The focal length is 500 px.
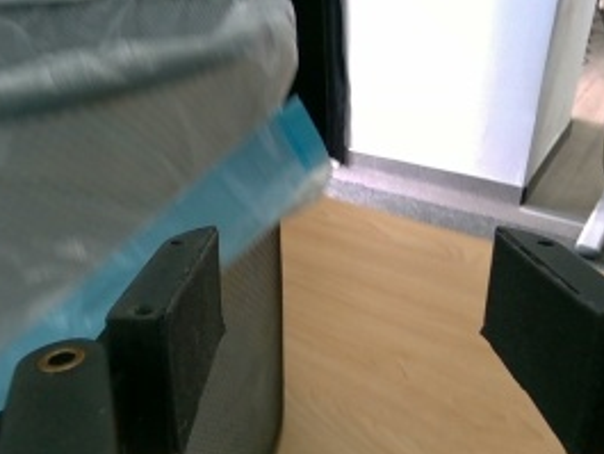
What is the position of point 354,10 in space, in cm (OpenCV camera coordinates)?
(19.3, -79.2, 181.7)

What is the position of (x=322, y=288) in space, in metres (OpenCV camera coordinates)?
(0.020, 0.060, 0.478)

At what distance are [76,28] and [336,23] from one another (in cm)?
154.0

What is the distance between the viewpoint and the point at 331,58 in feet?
5.707

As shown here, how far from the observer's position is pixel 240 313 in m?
0.240

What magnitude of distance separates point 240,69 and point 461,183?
1.849 metres

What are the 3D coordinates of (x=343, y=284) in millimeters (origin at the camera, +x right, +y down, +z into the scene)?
(40, 56, 483)

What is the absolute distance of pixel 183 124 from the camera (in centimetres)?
15.4

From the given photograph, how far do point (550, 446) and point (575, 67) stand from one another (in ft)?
6.880

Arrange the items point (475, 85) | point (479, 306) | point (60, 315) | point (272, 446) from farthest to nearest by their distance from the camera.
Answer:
point (475, 85) > point (479, 306) > point (272, 446) > point (60, 315)

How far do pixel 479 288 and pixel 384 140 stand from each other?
1.617 meters

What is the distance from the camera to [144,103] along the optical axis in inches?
5.61

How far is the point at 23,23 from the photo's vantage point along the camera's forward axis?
30.8cm

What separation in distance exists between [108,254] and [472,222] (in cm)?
171.0

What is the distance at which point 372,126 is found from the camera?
2.013m

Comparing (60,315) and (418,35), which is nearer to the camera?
(60,315)

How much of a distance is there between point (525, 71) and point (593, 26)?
97.10 inches

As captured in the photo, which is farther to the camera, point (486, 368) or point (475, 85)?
point (475, 85)

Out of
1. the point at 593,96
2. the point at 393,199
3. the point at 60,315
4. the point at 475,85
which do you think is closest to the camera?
the point at 60,315

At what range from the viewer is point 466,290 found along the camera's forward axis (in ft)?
1.512

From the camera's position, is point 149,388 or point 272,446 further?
point 272,446

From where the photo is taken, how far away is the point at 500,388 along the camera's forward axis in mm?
362

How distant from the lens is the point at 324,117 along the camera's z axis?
1788 mm
